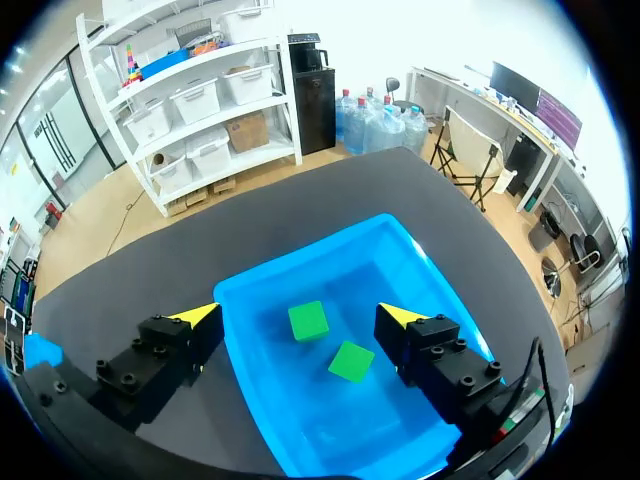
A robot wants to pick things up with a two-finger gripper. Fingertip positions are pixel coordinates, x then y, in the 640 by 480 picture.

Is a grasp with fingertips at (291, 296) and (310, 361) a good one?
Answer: No

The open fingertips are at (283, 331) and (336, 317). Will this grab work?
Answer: Yes

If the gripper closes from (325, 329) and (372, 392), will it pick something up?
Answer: No

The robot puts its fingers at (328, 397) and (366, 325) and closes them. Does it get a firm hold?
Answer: Yes

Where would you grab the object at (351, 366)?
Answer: [[324, 350], [373, 372]]

